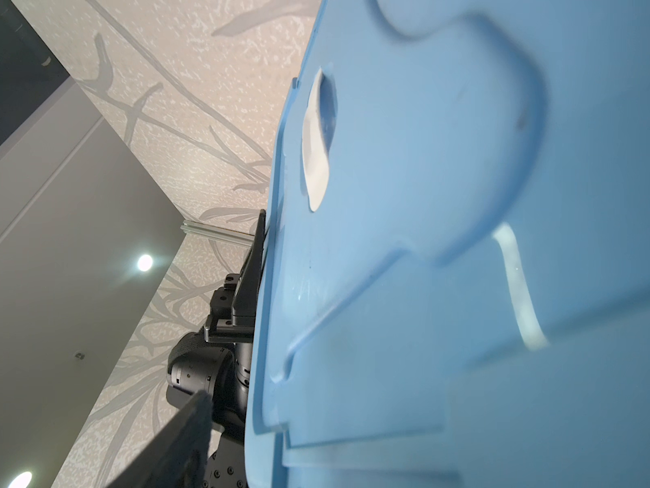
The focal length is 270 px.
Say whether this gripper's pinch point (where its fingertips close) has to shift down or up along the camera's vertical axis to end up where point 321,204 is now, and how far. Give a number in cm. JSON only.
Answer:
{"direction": "up", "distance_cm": 6.8}

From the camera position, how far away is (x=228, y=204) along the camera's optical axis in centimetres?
75.9

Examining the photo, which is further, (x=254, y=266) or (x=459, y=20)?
(x=254, y=266)

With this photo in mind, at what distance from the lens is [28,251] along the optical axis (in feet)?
4.339

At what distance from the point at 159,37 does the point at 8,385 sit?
2058 millimetres

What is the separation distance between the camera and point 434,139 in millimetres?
67

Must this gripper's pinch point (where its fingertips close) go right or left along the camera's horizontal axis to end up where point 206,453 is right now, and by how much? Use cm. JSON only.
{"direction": "left", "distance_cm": 2.8}

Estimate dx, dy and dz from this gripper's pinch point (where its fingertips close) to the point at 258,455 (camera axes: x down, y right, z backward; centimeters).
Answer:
(4.2, -2.3, -3.2)

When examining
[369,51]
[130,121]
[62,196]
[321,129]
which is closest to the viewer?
[369,51]

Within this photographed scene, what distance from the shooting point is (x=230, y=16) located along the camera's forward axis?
0.361 meters

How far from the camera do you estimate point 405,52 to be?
85mm

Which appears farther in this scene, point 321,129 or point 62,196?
point 62,196

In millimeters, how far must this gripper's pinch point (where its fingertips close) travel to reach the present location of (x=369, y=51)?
124

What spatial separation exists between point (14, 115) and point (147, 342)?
137.8 centimetres

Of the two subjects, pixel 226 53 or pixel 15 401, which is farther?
pixel 15 401

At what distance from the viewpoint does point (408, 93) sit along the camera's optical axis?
7.9 centimetres

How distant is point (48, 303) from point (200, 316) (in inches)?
55.08

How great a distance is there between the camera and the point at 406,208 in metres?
0.072

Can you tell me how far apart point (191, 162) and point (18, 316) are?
1.598 meters

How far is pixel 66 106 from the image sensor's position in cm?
134.5

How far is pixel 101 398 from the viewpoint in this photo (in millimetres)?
702

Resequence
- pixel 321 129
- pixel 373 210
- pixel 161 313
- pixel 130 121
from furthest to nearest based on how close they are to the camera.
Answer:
pixel 161 313 > pixel 130 121 > pixel 321 129 > pixel 373 210

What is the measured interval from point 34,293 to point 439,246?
6.941 ft

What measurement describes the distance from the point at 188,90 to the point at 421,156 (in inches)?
21.15

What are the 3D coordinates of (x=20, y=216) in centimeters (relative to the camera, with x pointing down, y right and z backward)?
(-13.2, -153.1, -126.1)

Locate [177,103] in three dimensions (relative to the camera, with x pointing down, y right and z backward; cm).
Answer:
(-25.0, -28.2, -50.3)

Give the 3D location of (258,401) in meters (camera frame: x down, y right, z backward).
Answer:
(0.082, -0.037, -0.149)
